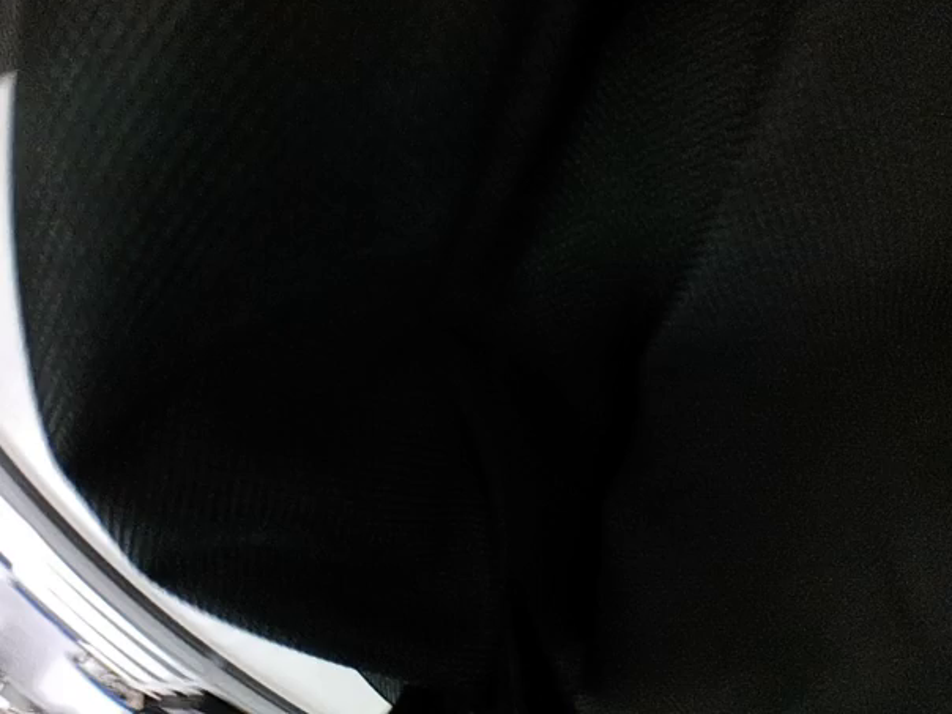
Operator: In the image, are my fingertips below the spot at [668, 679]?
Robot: No.
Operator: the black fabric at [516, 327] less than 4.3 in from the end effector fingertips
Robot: Yes.
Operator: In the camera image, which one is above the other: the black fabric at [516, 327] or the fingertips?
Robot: The black fabric at [516, 327].
